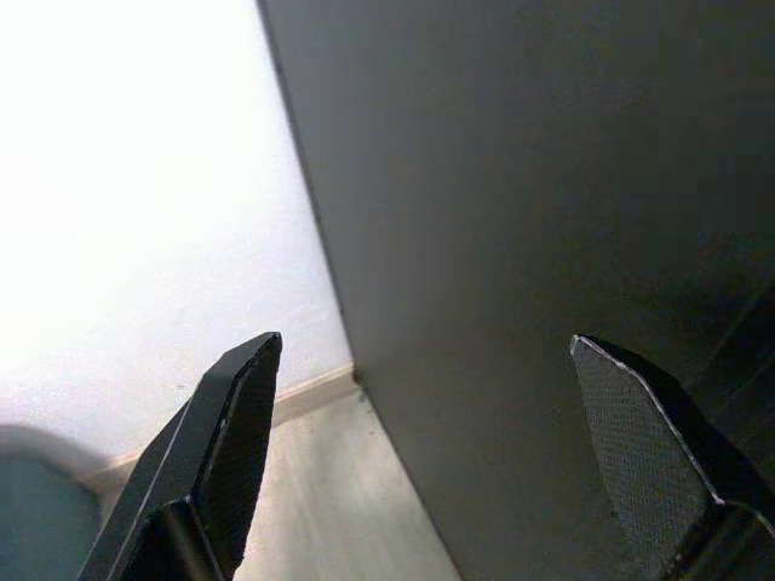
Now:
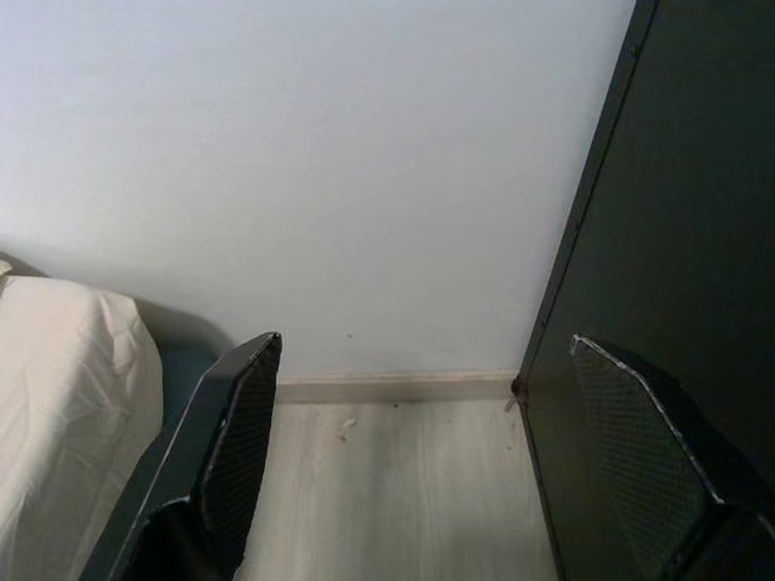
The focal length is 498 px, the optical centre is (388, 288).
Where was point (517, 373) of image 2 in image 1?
[353, 364]
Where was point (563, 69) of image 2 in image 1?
[245, 97]
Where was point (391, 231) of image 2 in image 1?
[168, 275]
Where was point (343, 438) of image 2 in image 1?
hidden
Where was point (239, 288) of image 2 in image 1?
[39, 379]
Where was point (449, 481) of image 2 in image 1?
[325, 484]
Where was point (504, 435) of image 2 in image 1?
[363, 423]
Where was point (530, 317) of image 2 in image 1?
[338, 310]
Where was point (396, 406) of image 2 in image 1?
hidden
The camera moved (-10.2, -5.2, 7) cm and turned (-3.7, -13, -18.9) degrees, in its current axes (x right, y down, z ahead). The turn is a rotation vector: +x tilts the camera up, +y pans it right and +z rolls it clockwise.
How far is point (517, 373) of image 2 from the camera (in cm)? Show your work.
Match in image 1: (353, 364)
Lens distortion: small
Corrected for the turn = (353, 364) rotated by (3.7, 13, 18.9) degrees = (447, 335)
Shift in x = 447 - 517 = -70 px
Pixels from centre = 447 - 388 = 59 px
Depth = (focal length * move right - pixels from centre * move ahead) / shift = (498 * (-10.2) - 59 * 7) / (-70) = (-5079.6 - 413) / (-70) = -5492.6 / (-70) = 78.5 cm
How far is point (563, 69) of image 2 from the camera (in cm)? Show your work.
Match in image 1: (245, 97)
Lens distortion: small
Corrected for the turn = (245, 97) rotated by (3.7, 13, 18.9) degrees = (432, 47)
Shift in x = 432 - 563 = -131 px
Pixels from centre = 432 - 388 = 44 px
Depth = (focal length * move right - pixels from centre * move ahead) / shift = (498 * (-10.2) - 44 * 7) / (-131) = (-5079.6 - 308) / (-131) = -5387.6 / (-131) = 41.1 cm
